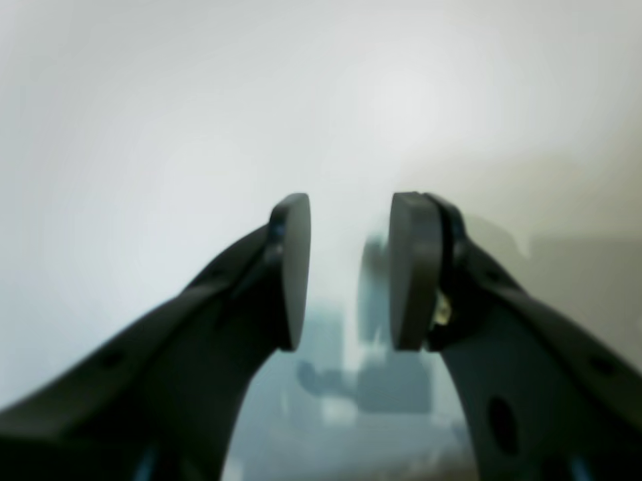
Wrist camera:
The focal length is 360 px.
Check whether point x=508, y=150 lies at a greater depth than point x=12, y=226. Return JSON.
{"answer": false}

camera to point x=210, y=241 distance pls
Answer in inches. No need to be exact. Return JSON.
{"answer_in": 7}

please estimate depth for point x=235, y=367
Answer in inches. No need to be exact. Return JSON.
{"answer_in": 3}

